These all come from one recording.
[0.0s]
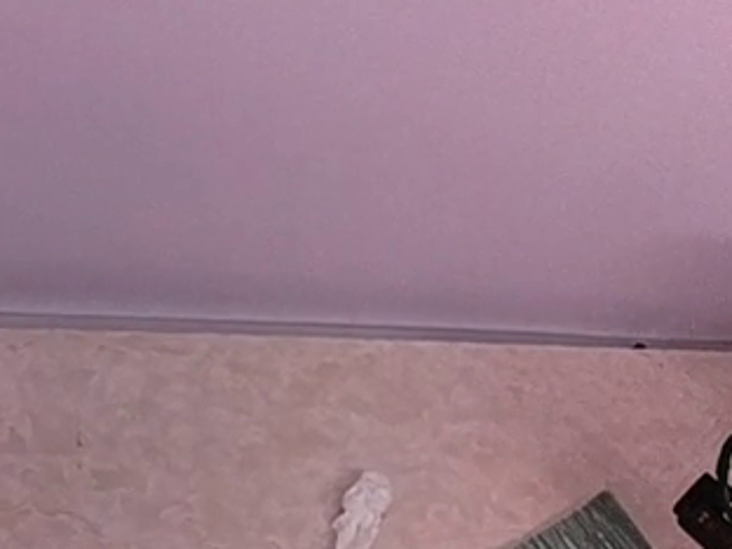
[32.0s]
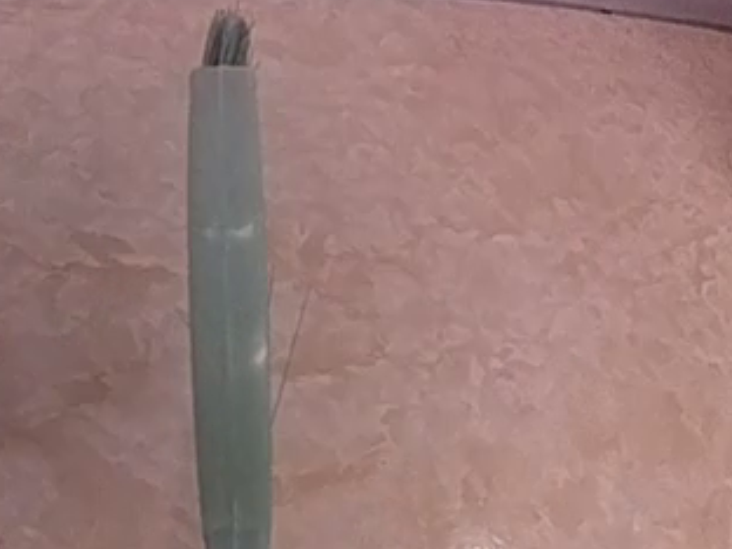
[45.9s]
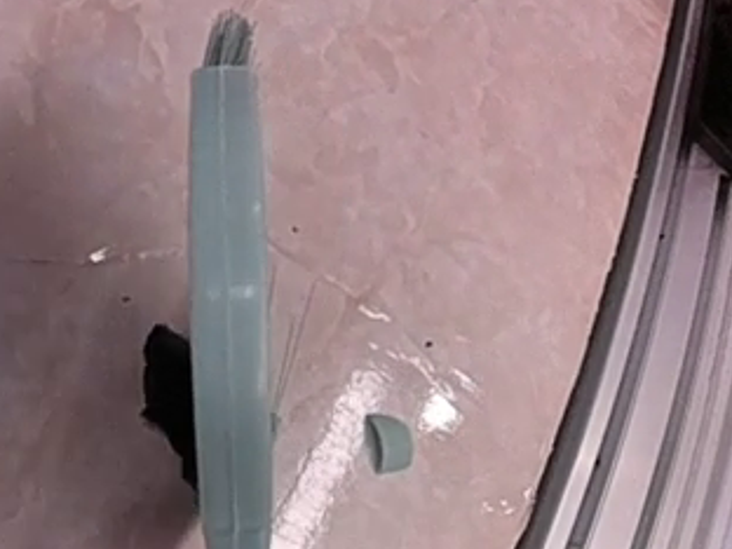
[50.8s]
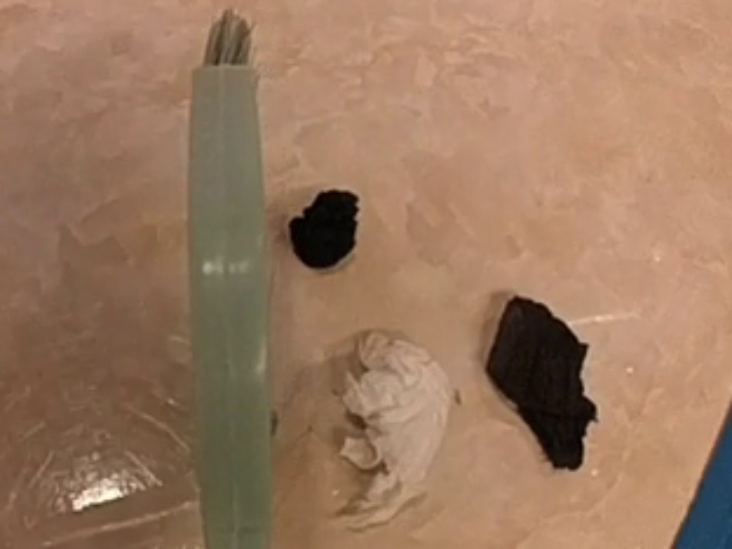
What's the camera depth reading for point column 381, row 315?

25.2 centimetres.

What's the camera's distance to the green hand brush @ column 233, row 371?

10.5 centimetres.

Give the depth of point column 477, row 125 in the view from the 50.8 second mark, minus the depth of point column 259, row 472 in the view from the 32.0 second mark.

18.4 centimetres.

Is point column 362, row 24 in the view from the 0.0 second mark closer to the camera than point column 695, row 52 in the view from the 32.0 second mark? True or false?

True.

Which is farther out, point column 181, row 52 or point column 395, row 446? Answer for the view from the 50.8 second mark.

Point column 181, row 52.

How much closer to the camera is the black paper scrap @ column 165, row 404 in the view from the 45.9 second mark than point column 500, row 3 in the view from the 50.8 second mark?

9.2 centimetres.

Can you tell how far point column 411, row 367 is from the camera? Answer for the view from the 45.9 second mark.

26.2 centimetres.

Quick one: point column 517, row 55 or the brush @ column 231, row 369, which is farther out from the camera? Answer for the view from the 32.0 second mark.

Point column 517, row 55.

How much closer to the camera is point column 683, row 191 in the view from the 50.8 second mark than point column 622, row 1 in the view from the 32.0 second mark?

40.9 centimetres.

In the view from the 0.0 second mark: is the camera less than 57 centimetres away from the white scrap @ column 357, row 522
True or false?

True.

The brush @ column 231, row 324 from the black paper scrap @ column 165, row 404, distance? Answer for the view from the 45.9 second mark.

12.1 centimetres.

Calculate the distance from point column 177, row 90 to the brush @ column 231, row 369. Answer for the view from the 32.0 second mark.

35.8 centimetres.

